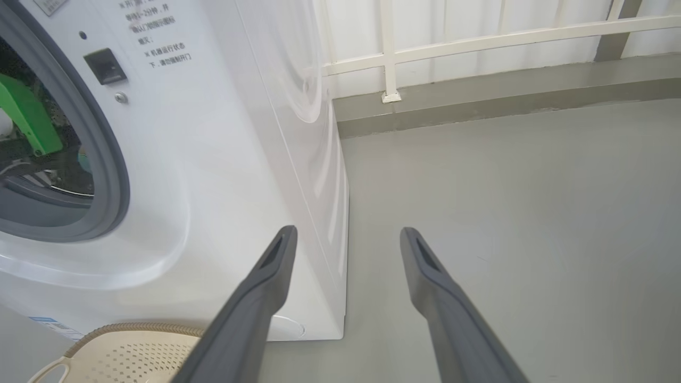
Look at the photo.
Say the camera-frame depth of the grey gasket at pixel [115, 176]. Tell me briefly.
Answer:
About 9.3 in.
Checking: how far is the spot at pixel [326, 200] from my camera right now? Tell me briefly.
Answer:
15.9 in or so.
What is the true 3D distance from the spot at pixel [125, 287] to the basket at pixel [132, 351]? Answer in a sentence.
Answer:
It comes to 6.6 in.
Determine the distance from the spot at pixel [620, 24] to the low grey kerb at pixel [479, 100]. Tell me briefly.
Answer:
Roughly 20.0 in.
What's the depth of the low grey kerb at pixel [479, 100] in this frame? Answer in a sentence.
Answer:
The camera is 34.6 in from the low grey kerb at pixel [479, 100].
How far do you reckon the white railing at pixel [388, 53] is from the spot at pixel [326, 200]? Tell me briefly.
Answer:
Somewhere around 26.5 in.
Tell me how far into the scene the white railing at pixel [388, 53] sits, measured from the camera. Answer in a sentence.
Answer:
I'd estimate 33.7 in.
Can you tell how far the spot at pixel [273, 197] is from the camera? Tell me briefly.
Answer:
Depth: 8.7 in.
